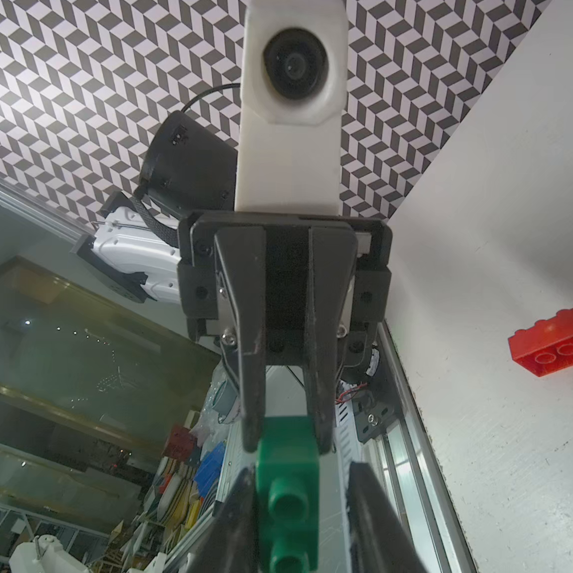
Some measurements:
> If the photo were cut vertically halfway between the dark green brick at (287, 459) and the red oblong brick at (572, 343), would the red oblong brick at (572, 343) be on the left or right piece? Return JSON.
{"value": "right"}
> In a mirror-image copy of this photo, is the red oblong brick at (572, 343) to the left or right of the dark green brick at (287, 459)? Return JSON.
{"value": "left"}
> Would the red oblong brick at (572, 343) need a longer hook than the dark green brick at (287, 459) to pull it in to the camera? Return JSON.
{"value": "yes"}
